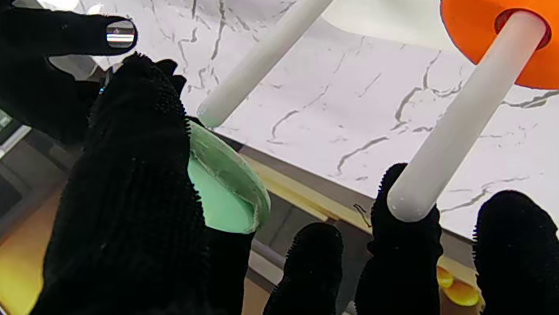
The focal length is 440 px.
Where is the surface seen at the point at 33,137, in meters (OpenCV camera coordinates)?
(-0.707, -0.057, 1.237)

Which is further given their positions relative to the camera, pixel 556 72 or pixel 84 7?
pixel 84 7

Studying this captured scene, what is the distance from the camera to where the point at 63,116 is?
0.277 meters

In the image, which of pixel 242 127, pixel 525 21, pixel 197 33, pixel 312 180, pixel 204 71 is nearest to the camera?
pixel 525 21

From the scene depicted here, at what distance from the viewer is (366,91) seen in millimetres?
308

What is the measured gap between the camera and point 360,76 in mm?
297

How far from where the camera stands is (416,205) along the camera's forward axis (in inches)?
3.90

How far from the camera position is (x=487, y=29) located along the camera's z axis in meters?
0.125

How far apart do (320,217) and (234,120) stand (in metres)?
0.265

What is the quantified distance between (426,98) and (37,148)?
47.40 inches

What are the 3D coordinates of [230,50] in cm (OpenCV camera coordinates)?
(-4.5, -9.8, 39.7)

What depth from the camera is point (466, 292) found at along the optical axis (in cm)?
58.5

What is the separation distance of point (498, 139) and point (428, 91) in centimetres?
4.9

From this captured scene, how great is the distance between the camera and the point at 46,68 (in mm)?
264

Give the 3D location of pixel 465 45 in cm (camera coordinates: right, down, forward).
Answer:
(5.8, -3.5, 13.6)

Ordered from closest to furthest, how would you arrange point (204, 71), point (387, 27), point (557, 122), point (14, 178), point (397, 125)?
1. point (387, 27)
2. point (557, 122)
3. point (397, 125)
4. point (204, 71)
5. point (14, 178)

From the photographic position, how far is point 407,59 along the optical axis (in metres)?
0.253

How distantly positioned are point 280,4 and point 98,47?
4.71 inches

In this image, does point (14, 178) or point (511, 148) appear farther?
point (14, 178)

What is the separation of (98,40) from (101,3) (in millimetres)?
318

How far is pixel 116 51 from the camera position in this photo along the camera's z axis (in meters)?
0.244

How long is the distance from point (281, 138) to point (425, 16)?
0.338 metres

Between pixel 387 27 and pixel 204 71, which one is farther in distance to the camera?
pixel 204 71
